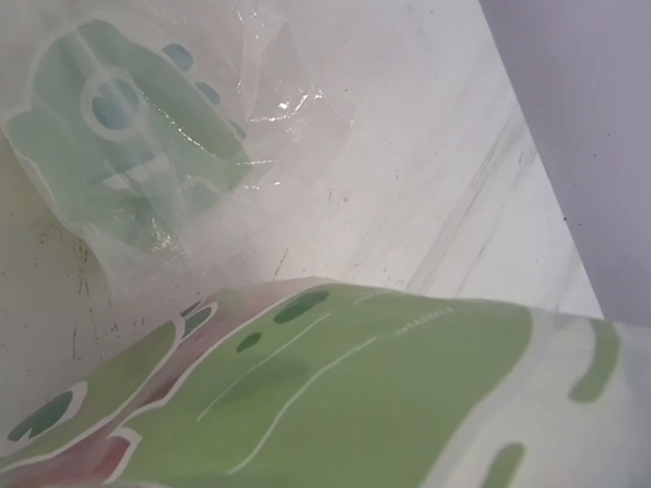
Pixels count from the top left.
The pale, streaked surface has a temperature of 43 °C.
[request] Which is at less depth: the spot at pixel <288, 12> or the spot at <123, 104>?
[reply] spot at <123, 104>
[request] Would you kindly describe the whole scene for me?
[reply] A clear, crinkled plastic item with a green and blue printed design lies on a pale, streaked surface at the upper left. A larger item printed in green, white and pink fills much of the lower part of the view. A plain greyish-lavender area is at the upper right.
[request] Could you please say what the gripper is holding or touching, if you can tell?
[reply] No gripper is clearly visible, so I can't tell.
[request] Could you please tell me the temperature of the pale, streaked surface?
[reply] The pale, streaked surface has a temperature of 43 °C.
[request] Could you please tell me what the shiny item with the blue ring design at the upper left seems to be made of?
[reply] It seems to be made of thin, clear plastic with a printed design.
